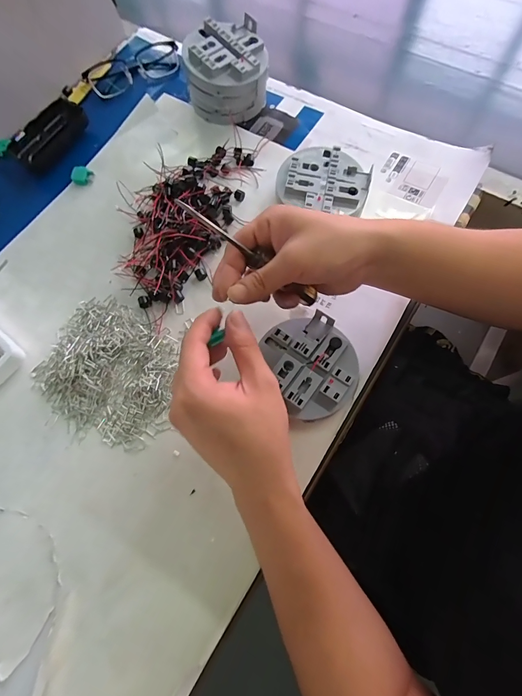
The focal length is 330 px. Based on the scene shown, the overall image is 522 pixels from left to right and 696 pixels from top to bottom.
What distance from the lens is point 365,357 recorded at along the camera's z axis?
34.1 cm

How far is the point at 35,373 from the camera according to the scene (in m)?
0.352

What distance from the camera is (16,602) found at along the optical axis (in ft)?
0.914

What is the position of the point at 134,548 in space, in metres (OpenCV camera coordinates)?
(-0.112, 0.178, 0.292)

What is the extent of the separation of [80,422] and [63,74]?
509 millimetres

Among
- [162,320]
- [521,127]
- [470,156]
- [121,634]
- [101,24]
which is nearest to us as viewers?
[121,634]

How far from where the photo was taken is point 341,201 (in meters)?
0.362

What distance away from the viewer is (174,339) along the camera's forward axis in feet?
1.169

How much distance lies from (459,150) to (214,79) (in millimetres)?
312

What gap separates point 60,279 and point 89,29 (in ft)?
1.262

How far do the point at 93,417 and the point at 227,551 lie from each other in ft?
0.598

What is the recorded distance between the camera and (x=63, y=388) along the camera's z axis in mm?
341

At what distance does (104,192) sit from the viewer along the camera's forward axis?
0.420 metres

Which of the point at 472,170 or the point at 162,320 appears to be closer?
the point at 162,320

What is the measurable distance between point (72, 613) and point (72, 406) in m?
0.177

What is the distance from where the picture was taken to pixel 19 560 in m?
0.290

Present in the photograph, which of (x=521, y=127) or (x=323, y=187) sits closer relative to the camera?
(x=323, y=187)

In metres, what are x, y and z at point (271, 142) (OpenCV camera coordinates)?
(0.014, -0.273, 0.437)

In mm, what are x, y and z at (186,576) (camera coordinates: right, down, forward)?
(-64, 197, 284)

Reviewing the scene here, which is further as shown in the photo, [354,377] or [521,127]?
[521,127]

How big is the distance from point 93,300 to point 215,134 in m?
0.278

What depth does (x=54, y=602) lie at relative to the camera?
0.922ft

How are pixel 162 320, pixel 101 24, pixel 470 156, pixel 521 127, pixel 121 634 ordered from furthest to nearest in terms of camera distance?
pixel 521 127
pixel 101 24
pixel 470 156
pixel 162 320
pixel 121 634
